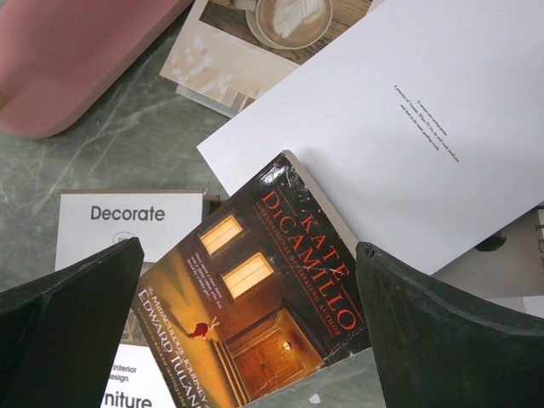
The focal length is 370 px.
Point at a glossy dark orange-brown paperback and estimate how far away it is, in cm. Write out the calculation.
Position in the image: (257, 323)
Endpoints: (210, 215), (289, 384)
Size in the image = √((289 − 210)² + (384 − 215)²) = 187 px
True size ≈ 12.8 cm
Depth = focal length × true size / size in the image = 370 × 12.8 / 187 = 25.3 cm
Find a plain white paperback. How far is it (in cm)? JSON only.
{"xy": [436, 111], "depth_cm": 25.1}
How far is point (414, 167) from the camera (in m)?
0.251
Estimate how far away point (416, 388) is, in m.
0.091
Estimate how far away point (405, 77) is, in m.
0.258
